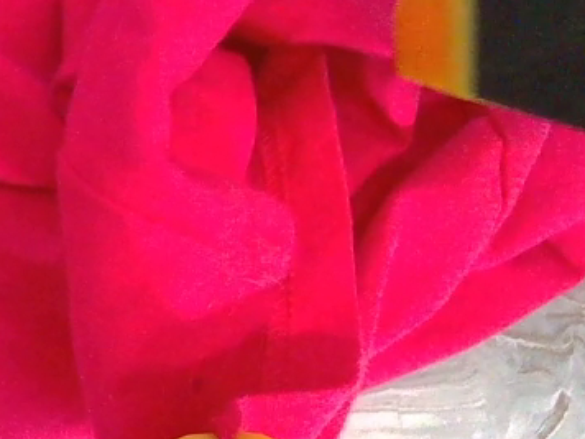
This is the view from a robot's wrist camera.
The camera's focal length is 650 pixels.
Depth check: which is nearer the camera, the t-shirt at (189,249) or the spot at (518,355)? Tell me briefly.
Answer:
The t-shirt at (189,249).
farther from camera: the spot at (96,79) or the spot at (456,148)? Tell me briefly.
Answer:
It's the spot at (456,148).
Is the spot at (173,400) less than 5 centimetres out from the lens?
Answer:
No
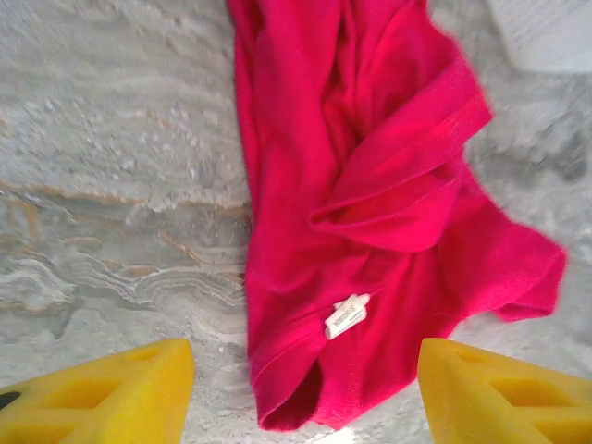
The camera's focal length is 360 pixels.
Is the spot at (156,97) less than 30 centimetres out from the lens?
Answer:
Yes
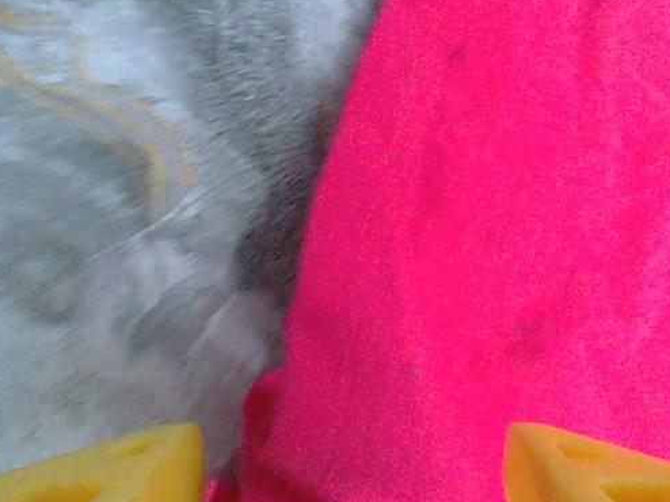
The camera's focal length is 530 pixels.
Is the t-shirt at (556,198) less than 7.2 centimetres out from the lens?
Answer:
No
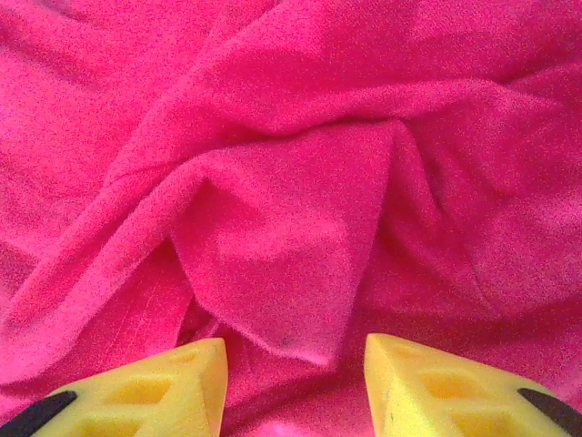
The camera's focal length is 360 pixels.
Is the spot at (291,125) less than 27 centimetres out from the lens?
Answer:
Yes
